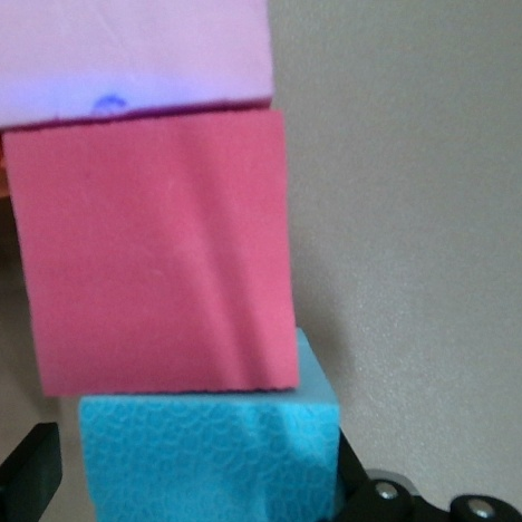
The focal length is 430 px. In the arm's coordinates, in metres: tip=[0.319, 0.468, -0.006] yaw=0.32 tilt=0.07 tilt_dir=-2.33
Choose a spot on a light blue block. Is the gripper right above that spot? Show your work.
Light blue block: at (181, 463)
Spot straight below the gripper: (188, 426)
Offset right in the picture ≈ 0.006 m
Offset up in the picture ≈ 0.025 m (measured parallel to the ground, though from here the point appears below the landing spot)
Picture right, in the arm's axes = (cos(yaw), sin(yaw)) = (cos(0.32), sin(0.32)) = (0.949, 0.315)
Picture up, in the arm's axes = (-sin(yaw), cos(yaw)) = (-0.315, 0.949)
Move = offset right · picture right + offset up · picture up = 0.006 · (0.949, 0.315) + 0.025 · (-0.315, 0.949) = (-0.002, 0.026) m
Target = tip + move = (0.319, 0.468) + (-0.002, 0.026) = (0.317, 0.494) m
Distance to move = √((-0.002)² + 0.026²) = 0.026 m
Lined up (within 0.02 m)? 0.026 ≥ 0.02, so no
